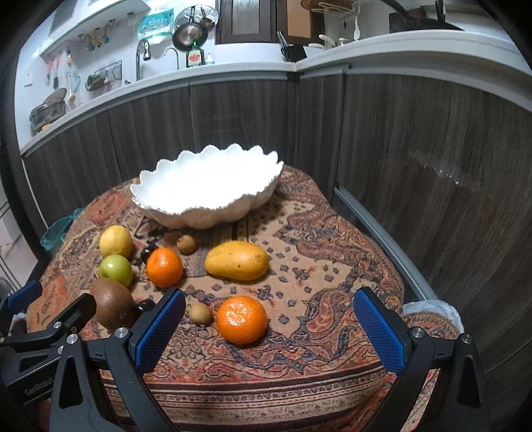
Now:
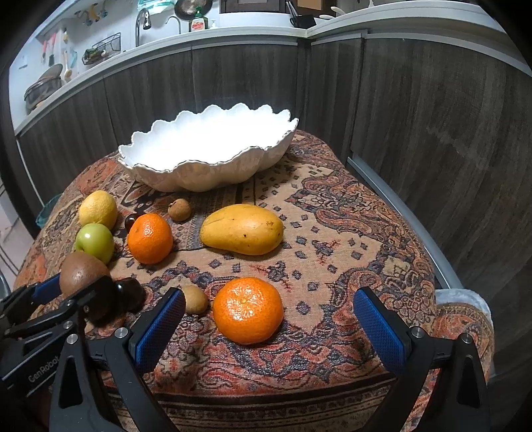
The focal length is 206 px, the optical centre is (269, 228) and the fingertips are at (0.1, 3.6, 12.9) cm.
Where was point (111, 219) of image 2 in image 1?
[128, 250]
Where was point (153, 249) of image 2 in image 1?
[168, 276]
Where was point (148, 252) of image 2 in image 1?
[164, 278]
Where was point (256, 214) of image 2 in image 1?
[247, 249]
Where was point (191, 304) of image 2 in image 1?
[198, 316]
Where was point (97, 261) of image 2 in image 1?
[121, 286]
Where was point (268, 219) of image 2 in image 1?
[256, 252]
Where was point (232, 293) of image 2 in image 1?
[229, 306]
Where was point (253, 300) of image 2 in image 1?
[244, 311]
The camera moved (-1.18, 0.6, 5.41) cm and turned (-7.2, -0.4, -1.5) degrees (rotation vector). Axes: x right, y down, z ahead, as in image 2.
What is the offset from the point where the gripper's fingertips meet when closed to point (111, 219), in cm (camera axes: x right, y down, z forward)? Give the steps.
Same point in image 1: (128, 250)
Lens distortion: too large to triangulate
Depth ≈ 19.1 cm
Right of the camera ≈ -18.8 cm
Down from the camera ≈ -1.1 cm
From the fingertips = (right, down, depth) - fingertips = (-18.8, -1.1, 19.1) - (0.1, 3.6, 12.9) = (-18.9, -4.7, 6.2) cm
Would closing now pinch that exact spot? no
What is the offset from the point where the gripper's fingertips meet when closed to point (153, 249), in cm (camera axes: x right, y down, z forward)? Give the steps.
Same point in image 1: (168, 276)
Lens distortion: large, but it mostly cancels out here
Without the rotation = (168, 276) rotated by (7.2, 0.4, 1.5) degrees = (171, 247)
Disparity in x = 171 - 153 = 18 px
Pixels from centre = 171 - 269 = -98 px
Depth = (focal length * move right - pixels from centre * move ahead) / disparity = (206 * (-1.18) - (-98) * 5.41) / 18 = (-243.08 - (-530.18)) / 18 = 287.1 / 18 = 16.0 cm
Right of the camera ≈ -10.3 cm
Down from the camera ≈ 1.8 cm
From the fingertips = (right, down, depth) - fingertips = (-10.3, 1.8, 16.0) - (0.1, 3.6, 12.9) = (-10.4, -1.8, 3.1) cm
Would closing now pinch that exact spot? no
